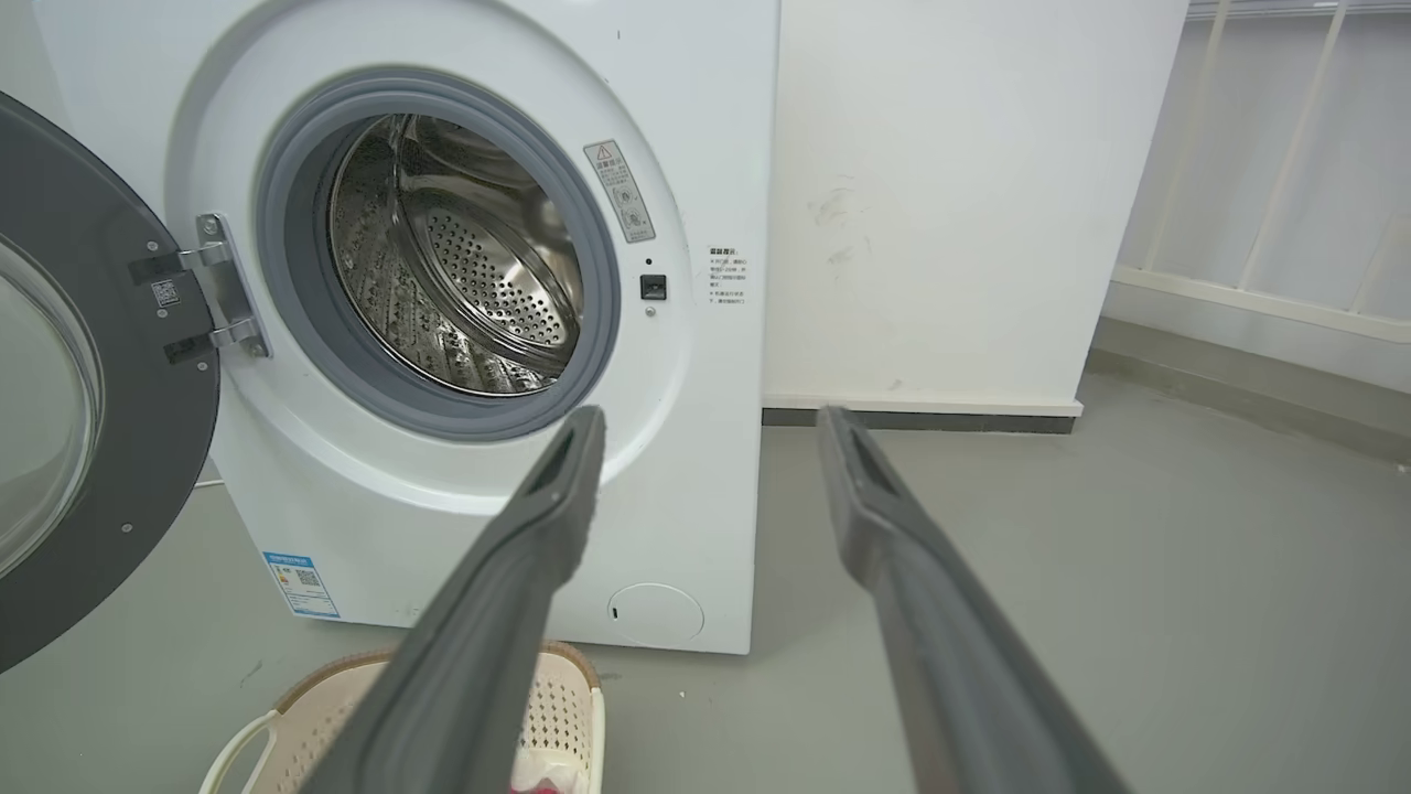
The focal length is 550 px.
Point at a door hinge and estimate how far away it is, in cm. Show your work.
Location: (213, 263)
Endpoints: (196, 222), (236, 342)
Size in pixels = sqrt((236 - 196)^2 + (342 - 222)^2) = 126 px
Real size ≈ 11.4 cm
Distance = focal length * real size / size in pixels = 550 * 11.4 / 126 = 49.8 cm
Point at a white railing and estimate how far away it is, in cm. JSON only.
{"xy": [1173, 282], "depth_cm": 138.1}
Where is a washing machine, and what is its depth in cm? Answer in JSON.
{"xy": [384, 216], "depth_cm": 80.2}
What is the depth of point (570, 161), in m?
0.439
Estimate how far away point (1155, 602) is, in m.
0.741
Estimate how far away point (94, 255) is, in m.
0.404
